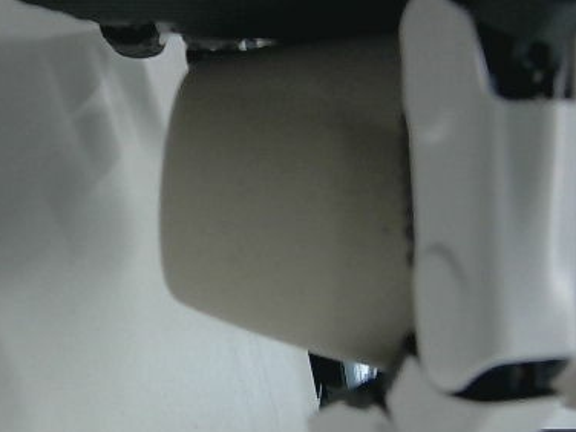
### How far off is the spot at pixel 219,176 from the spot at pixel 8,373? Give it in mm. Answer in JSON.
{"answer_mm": 107}

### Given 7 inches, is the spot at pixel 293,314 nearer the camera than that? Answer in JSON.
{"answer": true}

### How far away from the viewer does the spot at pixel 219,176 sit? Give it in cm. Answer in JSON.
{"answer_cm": 10.8}

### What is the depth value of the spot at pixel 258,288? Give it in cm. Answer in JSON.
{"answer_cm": 11.1}

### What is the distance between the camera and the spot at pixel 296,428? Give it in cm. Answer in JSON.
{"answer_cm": 49.7}

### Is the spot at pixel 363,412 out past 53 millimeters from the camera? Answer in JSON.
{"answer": true}

